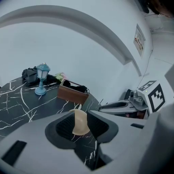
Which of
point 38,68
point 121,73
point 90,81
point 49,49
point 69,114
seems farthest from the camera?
point 121,73

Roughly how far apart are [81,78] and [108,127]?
67.2 cm

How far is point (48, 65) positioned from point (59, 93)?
44.4 cm

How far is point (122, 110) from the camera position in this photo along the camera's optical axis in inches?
4.67

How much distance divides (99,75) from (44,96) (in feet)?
2.329

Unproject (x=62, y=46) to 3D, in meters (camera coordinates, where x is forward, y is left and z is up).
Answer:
(0.437, 0.252, 0.450)

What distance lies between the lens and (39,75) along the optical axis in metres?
0.194

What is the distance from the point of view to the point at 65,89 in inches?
11.29

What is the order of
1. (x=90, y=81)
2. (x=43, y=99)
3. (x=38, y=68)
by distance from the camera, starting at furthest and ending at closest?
1. (x=90, y=81)
2. (x=43, y=99)
3. (x=38, y=68)

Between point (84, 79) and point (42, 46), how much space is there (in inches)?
26.78

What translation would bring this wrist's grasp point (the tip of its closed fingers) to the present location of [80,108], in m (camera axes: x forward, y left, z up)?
(0.213, 0.035, -0.095)

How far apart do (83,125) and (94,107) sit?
0.211 m

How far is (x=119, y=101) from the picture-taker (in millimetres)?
169

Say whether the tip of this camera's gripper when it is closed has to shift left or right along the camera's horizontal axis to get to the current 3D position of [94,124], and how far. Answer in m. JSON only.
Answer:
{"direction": "right", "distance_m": 0.021}

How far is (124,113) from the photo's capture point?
111 mm

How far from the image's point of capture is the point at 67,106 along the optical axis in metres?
0.285

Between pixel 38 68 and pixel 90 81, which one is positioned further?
pixel 90 81

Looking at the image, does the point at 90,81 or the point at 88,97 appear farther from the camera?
the point at 90,81

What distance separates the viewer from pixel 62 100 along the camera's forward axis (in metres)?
0.307

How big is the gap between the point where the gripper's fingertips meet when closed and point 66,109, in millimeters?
203

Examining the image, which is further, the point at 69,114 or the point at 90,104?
the point at 90,104

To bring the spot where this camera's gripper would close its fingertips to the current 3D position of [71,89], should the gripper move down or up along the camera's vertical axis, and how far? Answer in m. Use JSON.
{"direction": "up", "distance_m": 0.036}

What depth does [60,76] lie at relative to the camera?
1.452 feet

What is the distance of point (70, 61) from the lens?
1.776 ft

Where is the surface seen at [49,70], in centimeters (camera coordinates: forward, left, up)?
(21.6, 19.6, 8.9)

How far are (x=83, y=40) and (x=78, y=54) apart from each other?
18.6 centimetres

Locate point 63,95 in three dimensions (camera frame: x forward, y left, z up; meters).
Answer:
(0.306, 0.147, -0.059)
